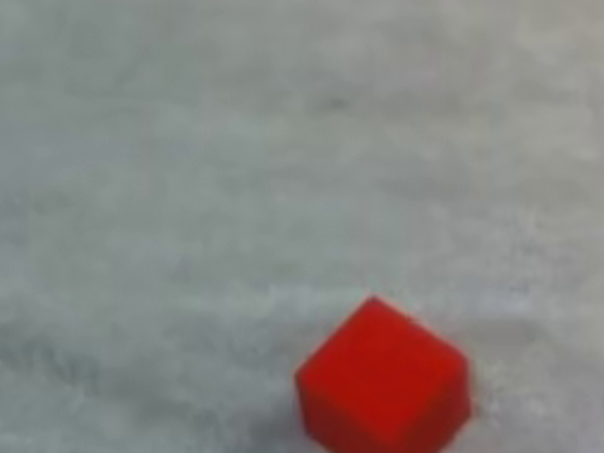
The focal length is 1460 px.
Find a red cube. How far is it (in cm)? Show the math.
Position in the image: (384, 403)
Edge pixels: (330, 338), (440, 448)
Apparent span = sqrt((440 - 330)^2 + (448 - 338)^2) = 156 px
Actual span ≈ 4.8 cm
Depth = focal length * actual span / apparent span = 1460 * 4.8 / 156 = 44.9 cm
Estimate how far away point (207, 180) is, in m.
0.53
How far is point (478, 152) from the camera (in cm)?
51.7
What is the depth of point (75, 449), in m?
0.48
